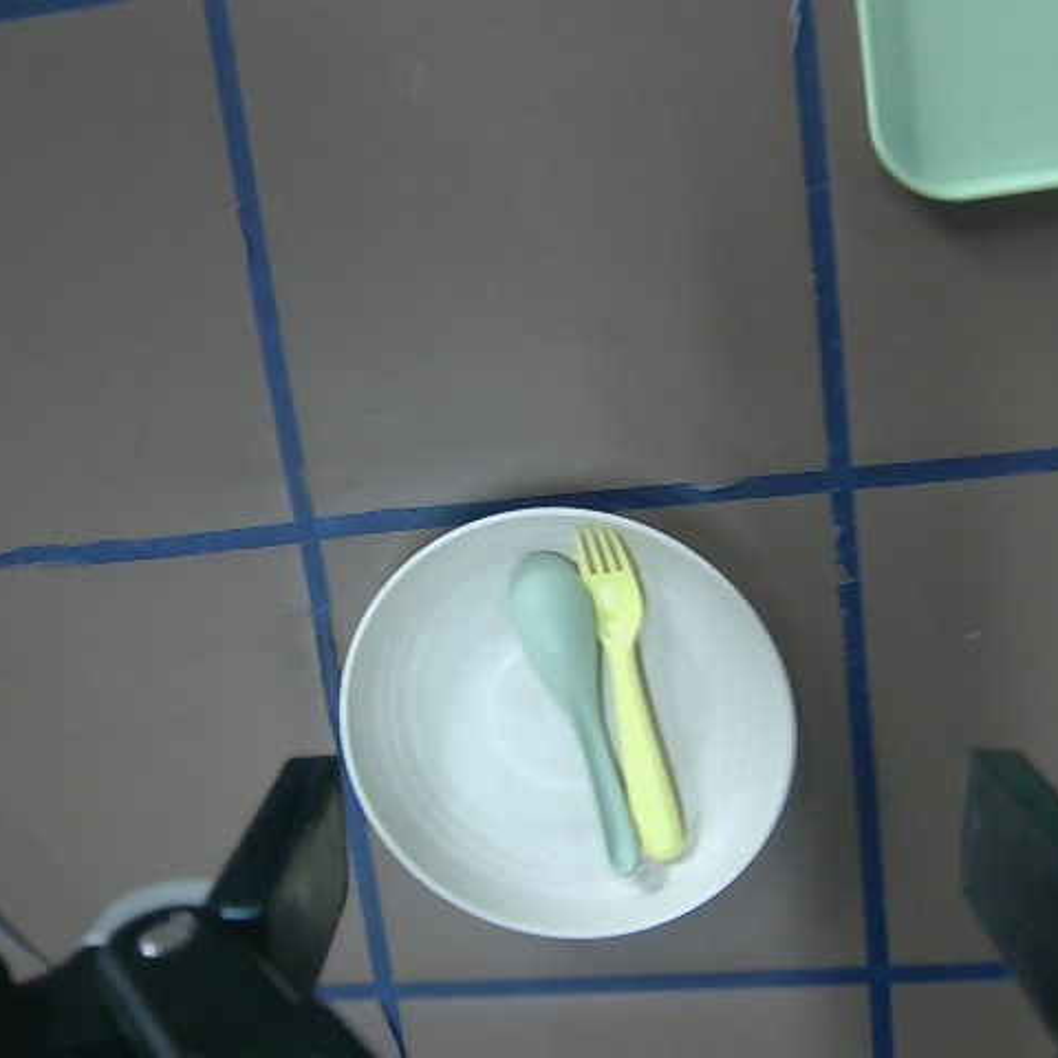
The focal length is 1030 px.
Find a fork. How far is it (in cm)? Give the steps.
Pixel: (605, 560)
Edge pixels: (599, 528), (669, 858)
Apparent size = √((669 - 599)² + (858 - 528)²) = 337 px
True size ≈ 15.4 cm
Depth = focal length × true size / apparent size = 1030 × 15.4 / 337 = 47.1 cm
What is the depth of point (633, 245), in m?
0.432
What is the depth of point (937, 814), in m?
0.467
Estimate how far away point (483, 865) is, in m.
0.484
